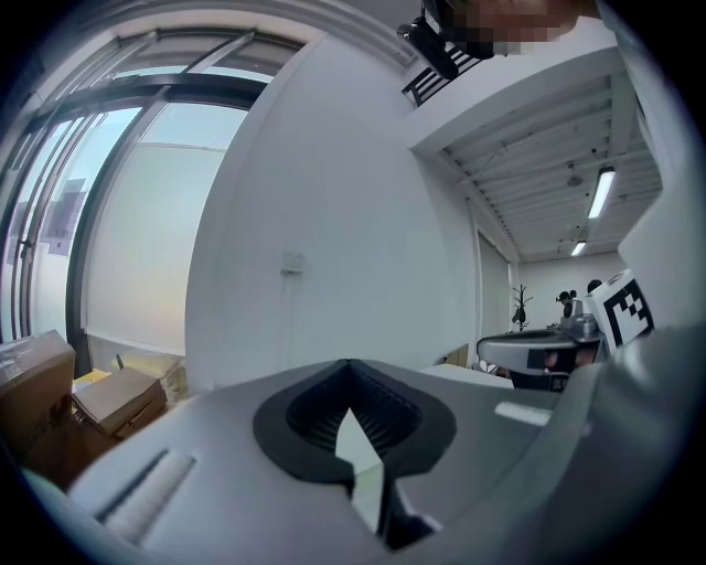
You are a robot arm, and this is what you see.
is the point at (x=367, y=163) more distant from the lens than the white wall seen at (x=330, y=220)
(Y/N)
Y
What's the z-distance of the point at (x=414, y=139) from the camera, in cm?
~117.4 centimetres
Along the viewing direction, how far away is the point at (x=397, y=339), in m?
~0.892 metres
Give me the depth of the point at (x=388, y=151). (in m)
~1.041 metres
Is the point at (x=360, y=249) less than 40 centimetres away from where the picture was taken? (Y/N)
N
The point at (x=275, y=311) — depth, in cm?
~59.6 centimetres
